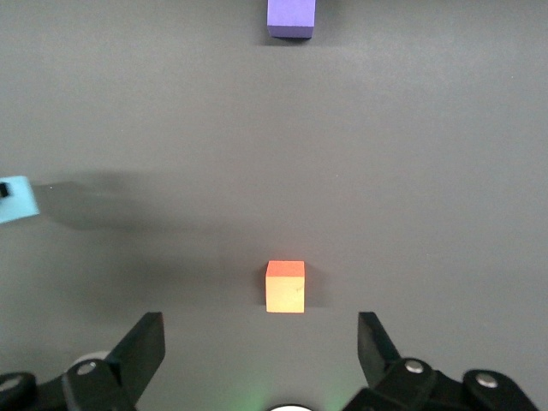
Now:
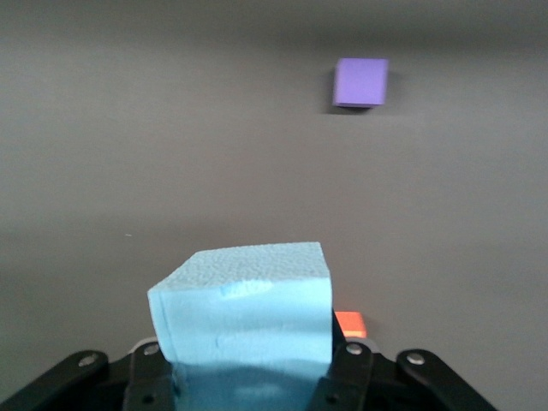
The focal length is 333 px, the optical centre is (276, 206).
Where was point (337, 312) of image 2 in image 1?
[281, 261]
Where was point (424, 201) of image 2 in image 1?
[368, 140]
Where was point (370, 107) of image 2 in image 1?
[307, 36]
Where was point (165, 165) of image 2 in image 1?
[95, 104]
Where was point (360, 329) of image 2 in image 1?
[301, 275]
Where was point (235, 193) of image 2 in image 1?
[170, 134]
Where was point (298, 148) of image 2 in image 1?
[233, 84]
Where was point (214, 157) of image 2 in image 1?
[146, 95]
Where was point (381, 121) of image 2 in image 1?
[320, 52]
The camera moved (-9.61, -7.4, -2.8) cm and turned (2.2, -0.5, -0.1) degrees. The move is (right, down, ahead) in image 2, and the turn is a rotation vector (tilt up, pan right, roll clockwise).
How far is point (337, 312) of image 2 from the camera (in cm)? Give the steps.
In image 1: (281, 261)
Lens distortion: small
Without the rotation = (281, 261) rotated by (-2.2, 0.5, 0.1) degrees = (284, 274)
Shift in x = 284 - 337 = -53 px
Pixels from centre = 284 - 276 = 8 px
Depth = (focal length * move right - pixels from centre * move ahead) / shift = (333 * (-9.61) - 8 * (-2.8)) / (-53) = (-3200.13 - (-22.4)) / (-53) = -3177.73 / (-53) = 60.0 cm
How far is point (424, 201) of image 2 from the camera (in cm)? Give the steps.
In image 1: (368, 140)
Lens distortion: small
Without the rotation = (368, 140) rotated by (-2.2, 0.5, 0.1) degrees = (371, 153)
Shift in x = 371 - 424 = -53 px
Pixels from centre = 371 - 276 = 95 px
Depth = (focal length * move right - pixels from centre * move ahead) / shift = (333 * (-9.61) - 95 * (-2.8)) / (-53) = (-3200.13 - (-266)) / (-53) = -2934.13 / (-53) = 55.4 cm
